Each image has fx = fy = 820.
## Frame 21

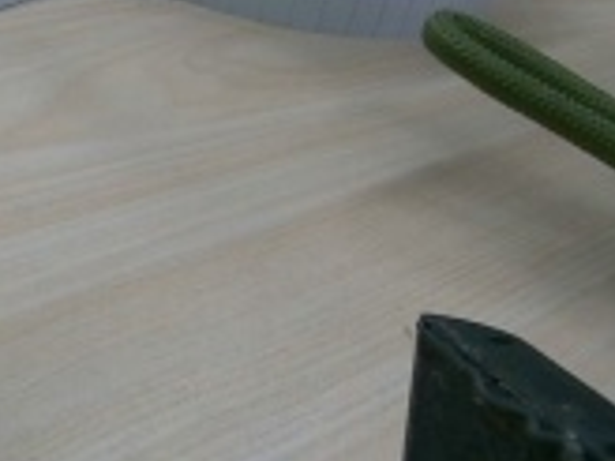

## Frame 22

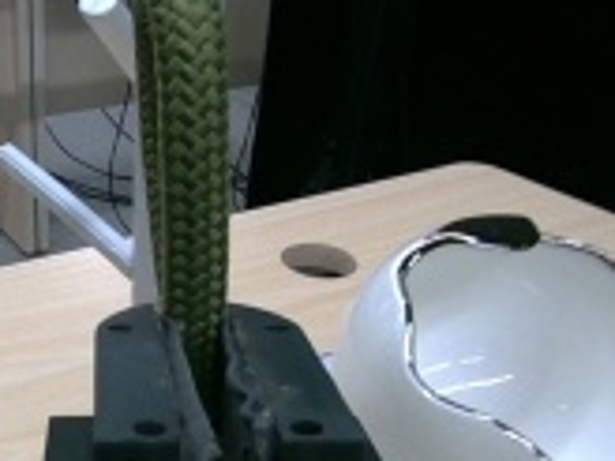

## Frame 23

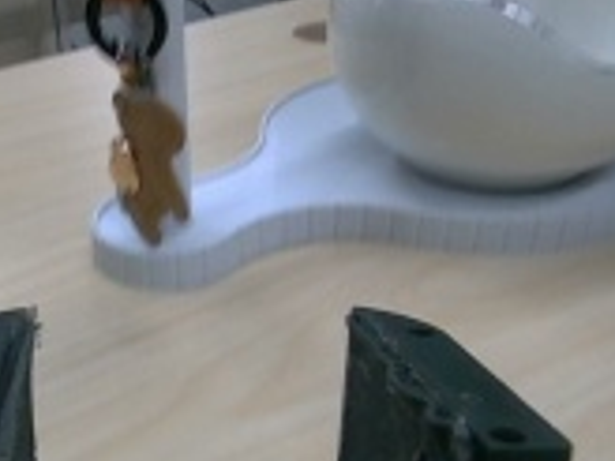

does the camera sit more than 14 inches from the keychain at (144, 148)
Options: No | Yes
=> No
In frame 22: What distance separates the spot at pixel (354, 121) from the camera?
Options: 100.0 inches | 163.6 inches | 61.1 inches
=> 61.1 inches
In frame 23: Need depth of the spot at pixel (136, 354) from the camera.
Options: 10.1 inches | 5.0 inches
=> 10.1 inches
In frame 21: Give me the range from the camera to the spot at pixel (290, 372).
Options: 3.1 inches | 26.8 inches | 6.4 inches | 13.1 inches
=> 6.4 inches
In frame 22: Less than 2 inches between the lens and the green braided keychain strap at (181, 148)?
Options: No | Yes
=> No
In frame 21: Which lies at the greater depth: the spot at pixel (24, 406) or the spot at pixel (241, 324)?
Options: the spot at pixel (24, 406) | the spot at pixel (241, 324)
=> the spot at pixel (241, 324)
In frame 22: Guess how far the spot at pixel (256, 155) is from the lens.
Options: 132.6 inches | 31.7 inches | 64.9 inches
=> 64.9 inches
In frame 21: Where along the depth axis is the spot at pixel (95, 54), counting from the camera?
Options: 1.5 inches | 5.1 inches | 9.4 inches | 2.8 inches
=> 9.4 inches
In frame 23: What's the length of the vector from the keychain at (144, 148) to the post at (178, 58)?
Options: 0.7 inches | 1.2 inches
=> 1.2 inches
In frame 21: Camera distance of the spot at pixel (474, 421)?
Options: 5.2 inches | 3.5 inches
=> 3.5 inches
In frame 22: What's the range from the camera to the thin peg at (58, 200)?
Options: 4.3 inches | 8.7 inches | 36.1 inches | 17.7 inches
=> 8.7 inches
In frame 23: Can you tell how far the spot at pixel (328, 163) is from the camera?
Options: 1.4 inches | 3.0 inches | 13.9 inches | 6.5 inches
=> 13.9 inches
